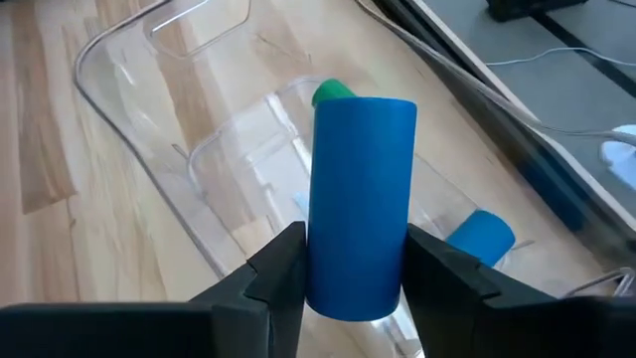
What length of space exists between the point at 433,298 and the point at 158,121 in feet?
0.92

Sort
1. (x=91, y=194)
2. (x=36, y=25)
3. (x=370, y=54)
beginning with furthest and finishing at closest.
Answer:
1. (x=36, y=25)
2. (x=370, y=54)
3. (x=91, y=194)

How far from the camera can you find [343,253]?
0.292ft

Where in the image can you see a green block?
(333, 91)

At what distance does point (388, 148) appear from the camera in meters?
0.09

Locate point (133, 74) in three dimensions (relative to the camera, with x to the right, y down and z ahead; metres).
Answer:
(-0.186, -0.102, 0.306)

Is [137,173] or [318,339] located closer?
[318,339]

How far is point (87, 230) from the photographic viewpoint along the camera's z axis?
238mm

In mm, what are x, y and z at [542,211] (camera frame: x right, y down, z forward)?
(157, 23, 232)

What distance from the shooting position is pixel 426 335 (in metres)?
0.08

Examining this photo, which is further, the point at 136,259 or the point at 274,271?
the point at 136,259

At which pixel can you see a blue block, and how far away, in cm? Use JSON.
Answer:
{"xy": [480, 237], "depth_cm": 19.4}

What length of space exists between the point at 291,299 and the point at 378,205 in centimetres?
3.3

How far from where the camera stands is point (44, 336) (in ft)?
0.12

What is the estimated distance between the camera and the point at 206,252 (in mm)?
228

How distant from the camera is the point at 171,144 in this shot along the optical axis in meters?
0.27

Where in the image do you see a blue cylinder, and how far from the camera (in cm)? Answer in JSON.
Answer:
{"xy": [363, 199], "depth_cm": 8.7}

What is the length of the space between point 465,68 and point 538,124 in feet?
0.24

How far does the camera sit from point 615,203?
21.3 centimetres

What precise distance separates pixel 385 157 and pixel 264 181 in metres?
0.18
